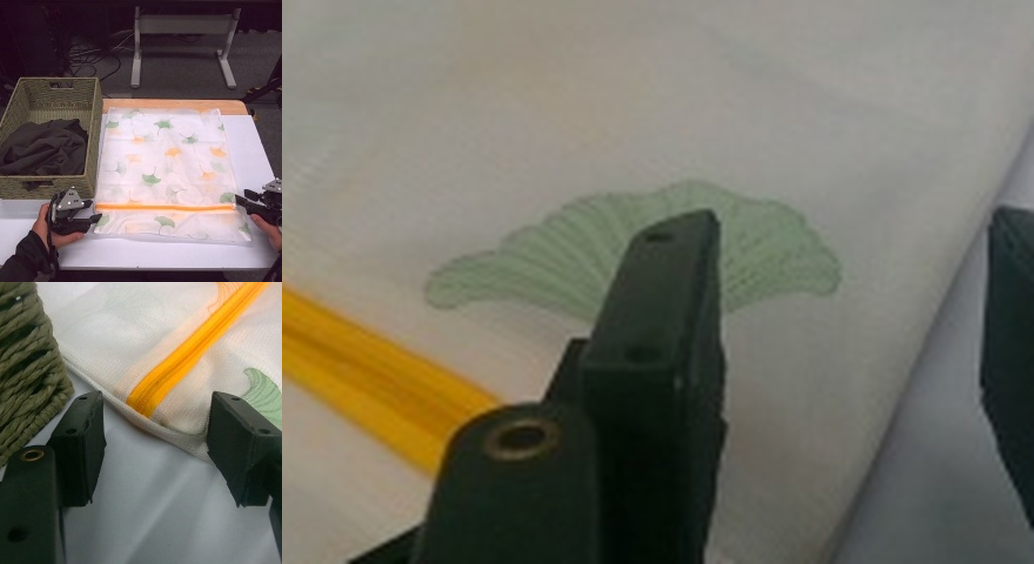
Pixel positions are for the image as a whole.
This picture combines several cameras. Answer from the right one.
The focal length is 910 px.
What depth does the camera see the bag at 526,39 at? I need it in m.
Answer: 0.196
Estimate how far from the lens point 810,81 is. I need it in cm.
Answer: 17.7
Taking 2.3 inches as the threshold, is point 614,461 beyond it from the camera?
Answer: yes
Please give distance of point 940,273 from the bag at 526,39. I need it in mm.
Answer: 102
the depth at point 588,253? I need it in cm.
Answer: 16.8
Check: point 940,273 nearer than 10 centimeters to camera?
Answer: no
